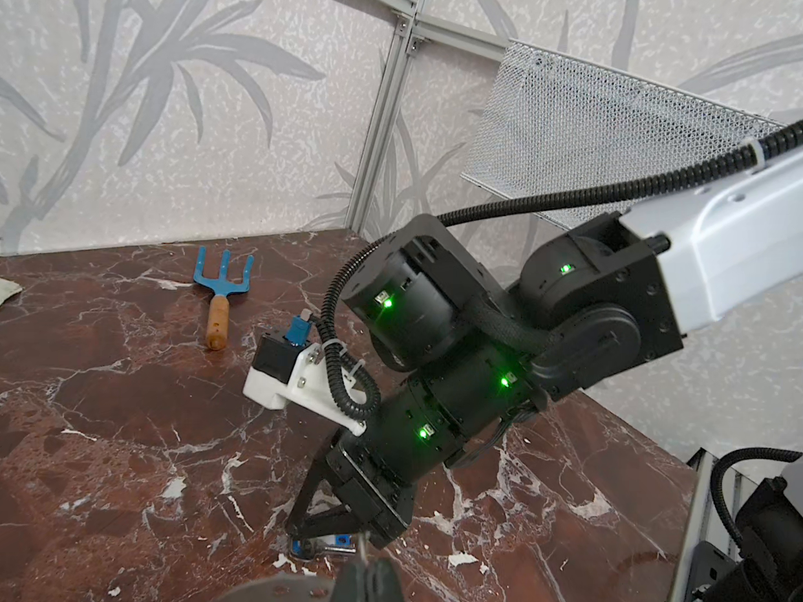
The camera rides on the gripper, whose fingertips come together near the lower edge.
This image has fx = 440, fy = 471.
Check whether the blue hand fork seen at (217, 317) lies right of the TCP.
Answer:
Nope
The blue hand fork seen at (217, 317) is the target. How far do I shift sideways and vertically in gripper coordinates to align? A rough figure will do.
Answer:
Left by 17 centimeters / down by 12 centimeters.
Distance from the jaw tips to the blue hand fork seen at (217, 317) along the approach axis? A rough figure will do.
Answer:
39 centimeters.
